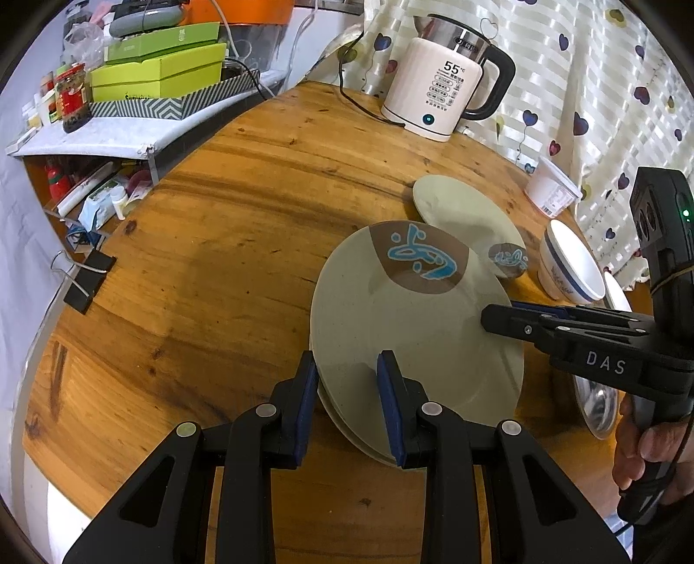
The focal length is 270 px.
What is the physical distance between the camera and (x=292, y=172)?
24.1 cm

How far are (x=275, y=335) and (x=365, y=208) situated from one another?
0.144 meters

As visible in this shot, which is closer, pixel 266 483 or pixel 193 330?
pixel 266 483

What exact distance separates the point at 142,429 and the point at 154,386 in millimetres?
27

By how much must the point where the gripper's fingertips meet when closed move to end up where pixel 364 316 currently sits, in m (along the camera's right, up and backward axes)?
(0.011, 0.021, -0.010)

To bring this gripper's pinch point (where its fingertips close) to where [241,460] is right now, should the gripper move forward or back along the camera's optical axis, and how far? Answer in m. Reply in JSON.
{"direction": "back", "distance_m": 0.076}

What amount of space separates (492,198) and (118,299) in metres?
0.456

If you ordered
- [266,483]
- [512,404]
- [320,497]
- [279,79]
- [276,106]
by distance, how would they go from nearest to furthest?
[266,483], [320,497], [512,404], [276,106], [279,79]

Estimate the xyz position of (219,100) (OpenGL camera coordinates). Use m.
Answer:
(-0.207, 0.314, -0.319)

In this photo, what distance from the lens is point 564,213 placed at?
0.490 m

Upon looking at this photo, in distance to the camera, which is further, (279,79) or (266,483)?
(279,79)

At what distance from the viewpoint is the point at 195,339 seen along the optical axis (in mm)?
138

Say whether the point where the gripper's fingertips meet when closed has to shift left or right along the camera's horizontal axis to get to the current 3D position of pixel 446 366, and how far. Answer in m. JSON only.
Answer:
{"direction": "right", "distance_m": 0.061}

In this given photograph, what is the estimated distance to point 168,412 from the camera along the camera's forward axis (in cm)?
11.1

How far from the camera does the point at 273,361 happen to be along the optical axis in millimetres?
145

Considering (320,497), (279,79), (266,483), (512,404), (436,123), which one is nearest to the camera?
(266,483)

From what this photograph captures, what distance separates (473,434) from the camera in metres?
0.067

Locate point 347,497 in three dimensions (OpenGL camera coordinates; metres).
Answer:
(0.001, -0.111, -0.112)

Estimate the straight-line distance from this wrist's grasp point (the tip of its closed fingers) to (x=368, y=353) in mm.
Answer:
13

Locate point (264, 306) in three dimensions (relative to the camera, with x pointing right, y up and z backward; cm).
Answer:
(-5.0, -1.0, -16.1)

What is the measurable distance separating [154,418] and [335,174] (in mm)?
259

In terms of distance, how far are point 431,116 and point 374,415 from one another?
0.459m

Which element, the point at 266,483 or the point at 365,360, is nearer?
the point at 266,483

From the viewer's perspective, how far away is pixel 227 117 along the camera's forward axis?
37.4cm

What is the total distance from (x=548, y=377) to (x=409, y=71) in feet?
1.575

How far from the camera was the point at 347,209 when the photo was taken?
229mm

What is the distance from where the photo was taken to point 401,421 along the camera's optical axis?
0.243 ft
